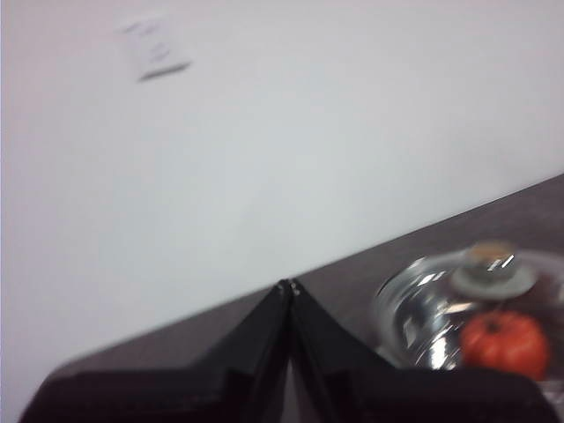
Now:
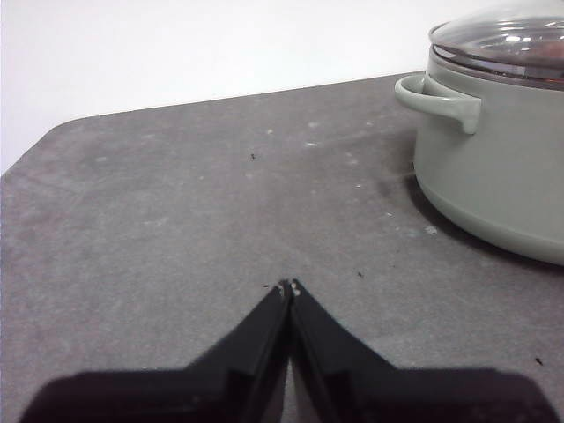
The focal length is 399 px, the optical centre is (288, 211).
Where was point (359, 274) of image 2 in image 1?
out of view
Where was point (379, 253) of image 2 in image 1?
out of view
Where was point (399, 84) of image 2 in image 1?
hidden
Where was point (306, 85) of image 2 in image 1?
[274, 283]
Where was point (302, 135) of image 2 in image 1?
hidden
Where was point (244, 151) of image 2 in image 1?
hidden
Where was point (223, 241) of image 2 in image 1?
out of view
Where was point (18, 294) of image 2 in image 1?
out of view
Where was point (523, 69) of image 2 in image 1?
hidden
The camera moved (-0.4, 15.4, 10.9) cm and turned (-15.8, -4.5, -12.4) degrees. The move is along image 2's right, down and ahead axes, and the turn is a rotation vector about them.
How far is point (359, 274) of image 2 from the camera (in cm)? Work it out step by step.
Match in image 1: out of view, so can't triangulate
Depth by eye ≈ 31.0 cm
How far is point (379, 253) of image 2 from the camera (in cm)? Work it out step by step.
Match in image 1: out of view, so can't triangulate
Depth by eye ≈ 32.9 cm
